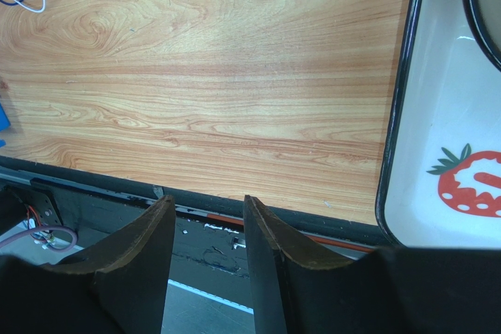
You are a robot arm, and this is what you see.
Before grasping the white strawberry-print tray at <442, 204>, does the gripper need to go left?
no
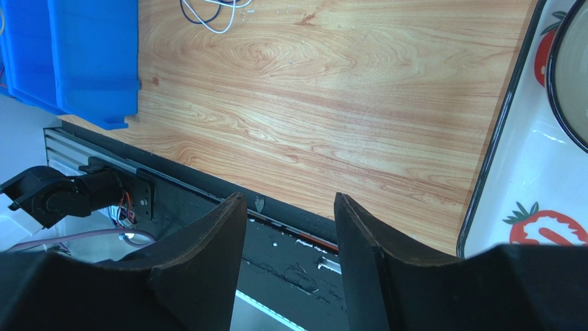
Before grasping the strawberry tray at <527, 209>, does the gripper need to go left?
no
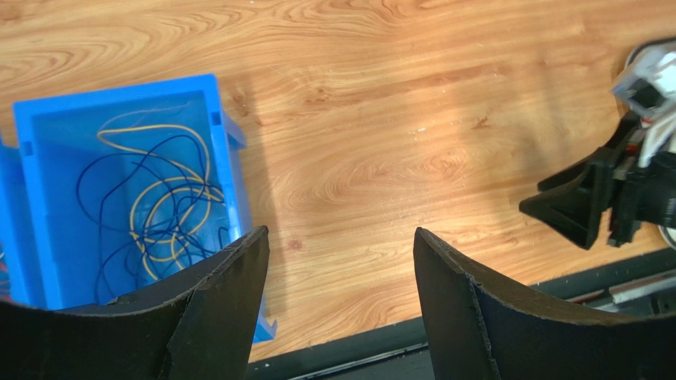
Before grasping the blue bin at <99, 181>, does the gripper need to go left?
yes
